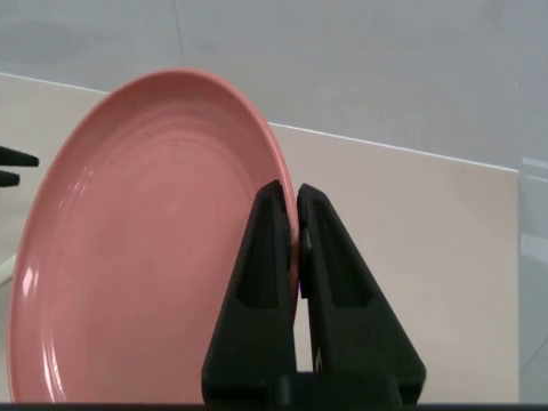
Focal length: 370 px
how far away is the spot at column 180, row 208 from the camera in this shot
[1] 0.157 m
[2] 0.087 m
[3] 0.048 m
[1]
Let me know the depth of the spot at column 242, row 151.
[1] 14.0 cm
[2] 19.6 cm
[1]
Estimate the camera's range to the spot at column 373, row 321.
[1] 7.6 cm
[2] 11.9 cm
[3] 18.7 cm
[1]
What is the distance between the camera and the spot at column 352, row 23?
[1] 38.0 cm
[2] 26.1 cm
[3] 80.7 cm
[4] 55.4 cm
[4]
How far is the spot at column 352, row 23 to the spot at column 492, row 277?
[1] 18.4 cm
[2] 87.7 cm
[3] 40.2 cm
[3]
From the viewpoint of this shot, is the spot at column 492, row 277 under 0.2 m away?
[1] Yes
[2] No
[2]
